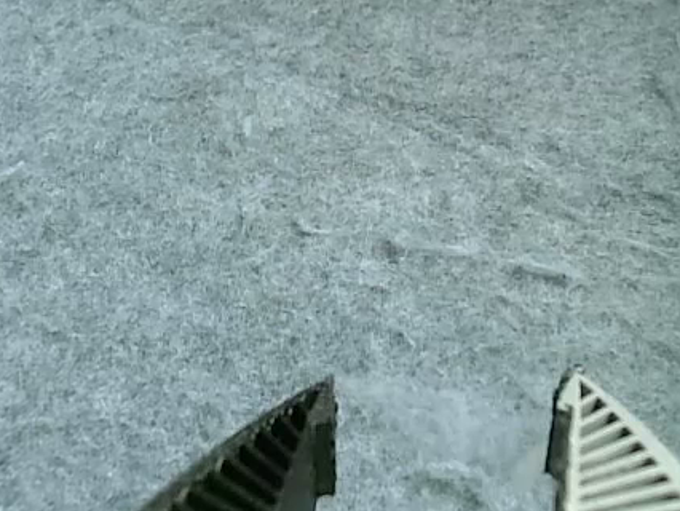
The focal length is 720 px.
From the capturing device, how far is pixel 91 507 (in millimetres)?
174

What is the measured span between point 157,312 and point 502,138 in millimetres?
110

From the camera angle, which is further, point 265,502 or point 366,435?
point 366,435

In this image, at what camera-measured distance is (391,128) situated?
218mm

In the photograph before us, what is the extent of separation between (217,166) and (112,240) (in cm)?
3.7

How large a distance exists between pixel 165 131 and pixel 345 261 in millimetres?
74

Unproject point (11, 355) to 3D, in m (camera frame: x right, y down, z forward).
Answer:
(-0.088, 0.027, 0.196)

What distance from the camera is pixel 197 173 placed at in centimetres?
21.9

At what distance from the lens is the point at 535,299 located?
18.6 cm

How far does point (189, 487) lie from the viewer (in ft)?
0.326

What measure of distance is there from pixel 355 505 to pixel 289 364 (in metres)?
0.039

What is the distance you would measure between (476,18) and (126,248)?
0.131m

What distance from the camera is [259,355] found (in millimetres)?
188

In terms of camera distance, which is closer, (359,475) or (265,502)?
(265,502)

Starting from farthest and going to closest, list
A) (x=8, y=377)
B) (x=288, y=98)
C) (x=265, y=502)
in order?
(x=288, y=98) > (x=8, y=377) > (x=265, y=502)

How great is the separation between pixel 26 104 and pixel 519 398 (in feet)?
0.586

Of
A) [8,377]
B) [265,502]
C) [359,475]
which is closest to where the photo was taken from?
[265,502]

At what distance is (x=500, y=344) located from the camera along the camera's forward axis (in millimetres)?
181

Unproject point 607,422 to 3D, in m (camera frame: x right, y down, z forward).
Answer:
(0.042, 0.026, 0.111)

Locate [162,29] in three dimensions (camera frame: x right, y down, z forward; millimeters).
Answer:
(-59, -75, 248)

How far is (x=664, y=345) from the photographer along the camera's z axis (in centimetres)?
17.6

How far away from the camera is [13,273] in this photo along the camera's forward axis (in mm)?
209

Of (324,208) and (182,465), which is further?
(324,208)
